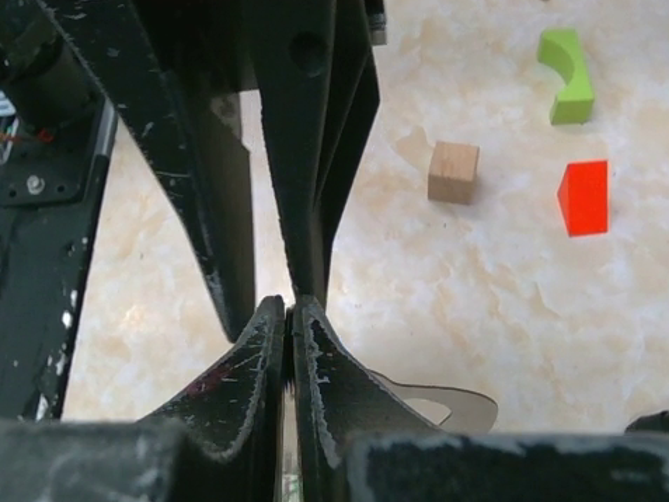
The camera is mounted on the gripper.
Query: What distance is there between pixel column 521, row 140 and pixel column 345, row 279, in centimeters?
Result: The 3D distance between pixel column 521, row 140 and pixel column 345, row 279 comes to 17 centimeters.
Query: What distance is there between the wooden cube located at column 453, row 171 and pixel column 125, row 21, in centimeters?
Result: The 3D distance between the wooden cube located at column 453, row 171 and pixel column 125, row 21 comes to 31 centimeters.
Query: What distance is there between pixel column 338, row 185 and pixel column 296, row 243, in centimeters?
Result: The 3D distance between pixel column 338, row 185 and pixel column 296, row 243 comes to 3 centimeters.
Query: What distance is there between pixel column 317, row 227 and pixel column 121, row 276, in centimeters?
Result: The 3D distance between pixel column 317, row 227 and pixel column 121, row 276 comes to 32 centimeters.
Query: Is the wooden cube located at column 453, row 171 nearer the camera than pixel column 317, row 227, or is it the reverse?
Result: Comparing the wooden cube located at column 453, row 171 and pixel column 317, row 227, the smaller distance from the camera belongs to pixel column 317, row 227.
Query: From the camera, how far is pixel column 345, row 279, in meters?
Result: The camera sees pixel column 345, row 279 at a depth of 0.41 meters.
